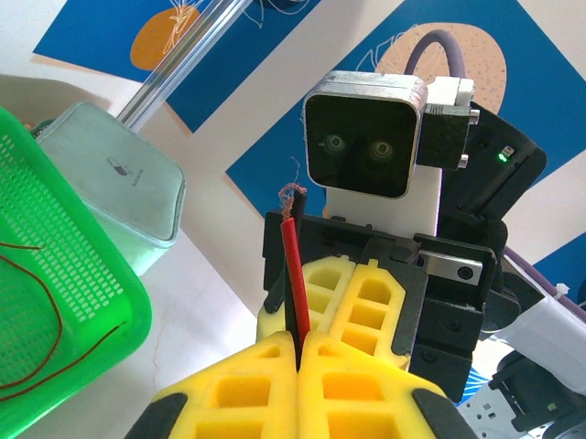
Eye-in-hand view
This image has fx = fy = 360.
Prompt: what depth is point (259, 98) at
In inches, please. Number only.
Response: 29.4

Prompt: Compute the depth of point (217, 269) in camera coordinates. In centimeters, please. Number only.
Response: 83.9

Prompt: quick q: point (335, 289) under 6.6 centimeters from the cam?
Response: no

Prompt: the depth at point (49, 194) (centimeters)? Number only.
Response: 43.2

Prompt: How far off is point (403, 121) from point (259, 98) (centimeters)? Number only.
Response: 67.1

